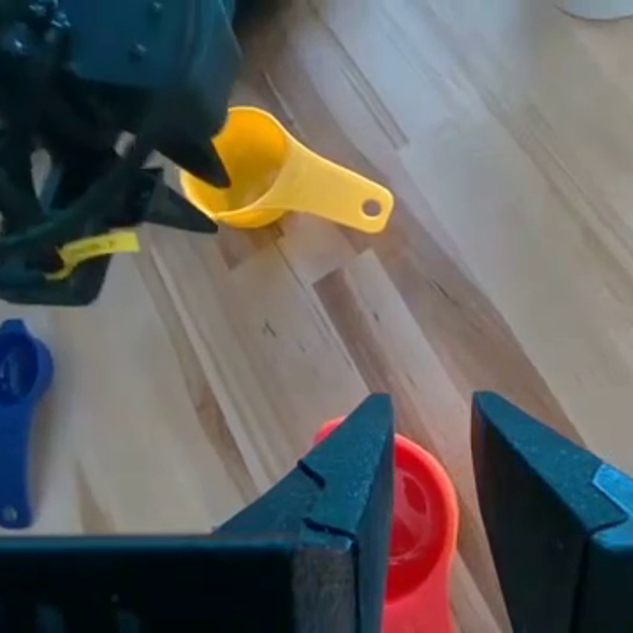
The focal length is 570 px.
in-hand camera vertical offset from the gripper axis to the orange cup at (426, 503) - Down by 12.1 cm
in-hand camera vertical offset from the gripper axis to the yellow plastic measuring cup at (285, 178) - Up by 1.6 cm
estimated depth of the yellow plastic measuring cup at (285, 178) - 33.3 cm
